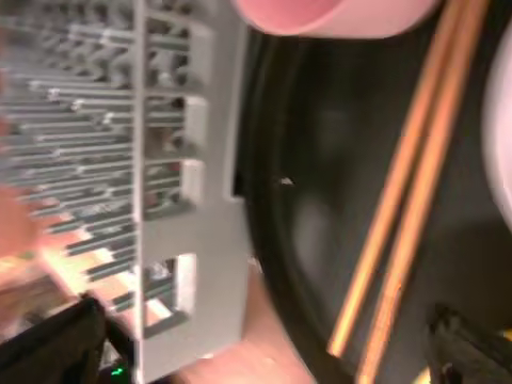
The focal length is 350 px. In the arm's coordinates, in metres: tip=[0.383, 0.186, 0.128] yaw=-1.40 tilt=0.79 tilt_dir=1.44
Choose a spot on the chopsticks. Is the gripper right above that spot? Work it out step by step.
Chopsticks: at (415, 205)
Spot straight below the gripper: (431, 218)
Offset right in the picture ≈ -0.007 m
Offset up in the picture ≈ 0.007 m
Picture right, in the arm's axes = (cos(yaw), sin(yaw)) = (cos(-1.40), sin(-1.40)) = (0.170, -0.985)
Picture up, in the arm's axes = (-sin(yaw), cos(yaw)) = (0.985, 0.170)
Move = offset right × picture right + offset up × picture up = -0.007 × (0.170, -0.985) + 0.007 × (0.985, 0.170) = (0.006, 0.008) m
Goal = tip + move = (0.383, 0.186) + (0.006, 0.008) = (0.389, 0.194) m
Distance to move = √(0.006² + 0.008²) = 0.010 m
Lined up (within 0.02 m)? 0.010 < 0.02, so yes
